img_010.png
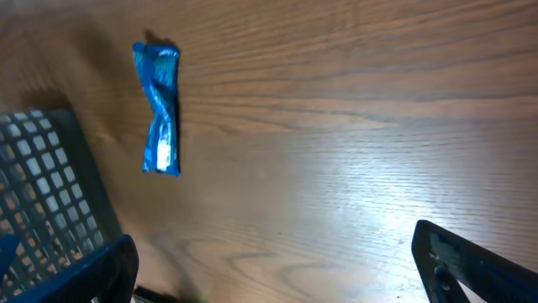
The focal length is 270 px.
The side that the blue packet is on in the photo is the left.
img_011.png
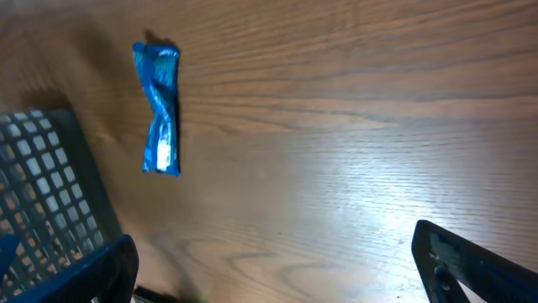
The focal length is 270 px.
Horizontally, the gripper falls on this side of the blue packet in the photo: right
